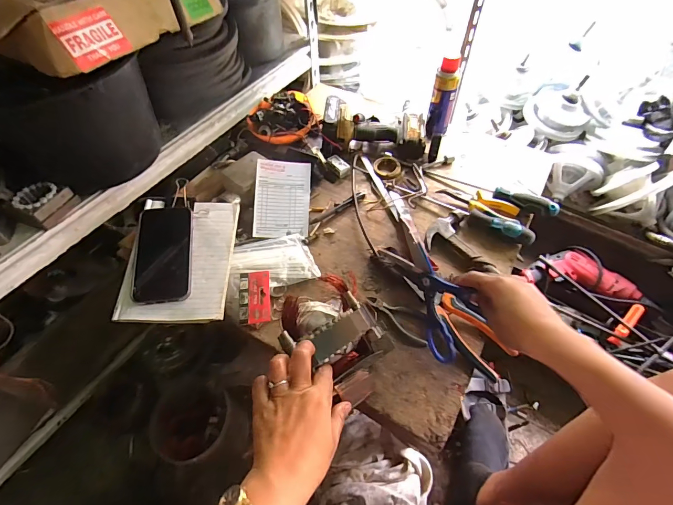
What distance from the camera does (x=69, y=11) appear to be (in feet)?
1.362

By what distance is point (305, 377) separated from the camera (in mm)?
368

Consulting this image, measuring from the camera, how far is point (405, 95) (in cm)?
84.1

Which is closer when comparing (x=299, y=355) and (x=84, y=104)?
(x=299, y=355)

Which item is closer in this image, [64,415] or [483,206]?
[483,206]

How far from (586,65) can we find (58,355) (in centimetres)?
126.5

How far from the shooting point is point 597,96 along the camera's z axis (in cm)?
83.6

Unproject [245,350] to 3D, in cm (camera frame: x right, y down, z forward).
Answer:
(-16.6, 18.0, 65.6)

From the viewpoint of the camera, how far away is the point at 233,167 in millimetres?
683

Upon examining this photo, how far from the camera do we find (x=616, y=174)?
786 millimetres

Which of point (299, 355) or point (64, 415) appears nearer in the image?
point (299, 355)

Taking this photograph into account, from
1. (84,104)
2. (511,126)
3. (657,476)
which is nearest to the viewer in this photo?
(657,476)

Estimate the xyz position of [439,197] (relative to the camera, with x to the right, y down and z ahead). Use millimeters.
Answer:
(199, -106, 696)

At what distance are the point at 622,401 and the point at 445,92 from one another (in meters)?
0.614

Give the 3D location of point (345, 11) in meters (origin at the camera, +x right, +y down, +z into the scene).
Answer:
(0.024, -0.637, 0.947)

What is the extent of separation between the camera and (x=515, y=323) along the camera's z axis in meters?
0.382

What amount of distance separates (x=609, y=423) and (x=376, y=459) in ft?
1.361

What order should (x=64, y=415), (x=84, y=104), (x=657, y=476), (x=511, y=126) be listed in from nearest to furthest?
(x=657, y=476) < (x=84, y=104) < (x=64, y=415) < (x=511, y=126)

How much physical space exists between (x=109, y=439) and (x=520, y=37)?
1.330m

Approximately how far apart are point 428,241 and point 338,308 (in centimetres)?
23.6

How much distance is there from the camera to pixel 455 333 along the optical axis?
20.47 inches

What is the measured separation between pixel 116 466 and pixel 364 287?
0.631 meters

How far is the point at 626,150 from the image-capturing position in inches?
31.64
